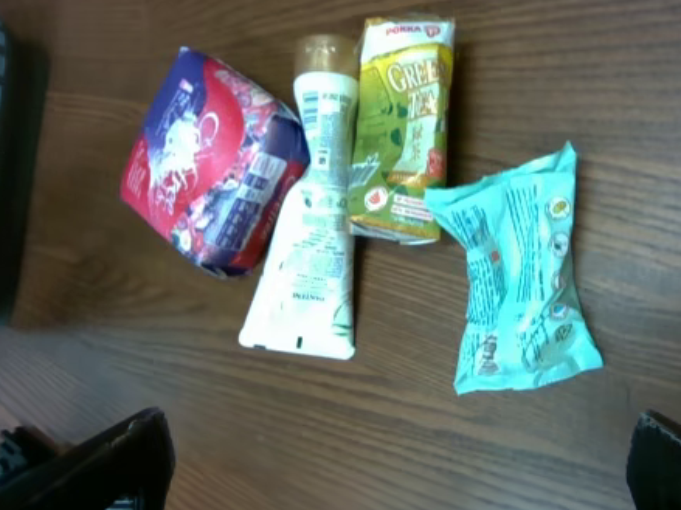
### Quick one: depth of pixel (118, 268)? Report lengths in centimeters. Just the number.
50.8

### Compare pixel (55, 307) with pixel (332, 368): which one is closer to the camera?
pixel (332, 368)

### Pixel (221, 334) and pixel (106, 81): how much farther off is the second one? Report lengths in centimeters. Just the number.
11.6

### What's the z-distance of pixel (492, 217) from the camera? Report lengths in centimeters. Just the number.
25.9

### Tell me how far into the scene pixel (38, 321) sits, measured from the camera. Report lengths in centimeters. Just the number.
58.5

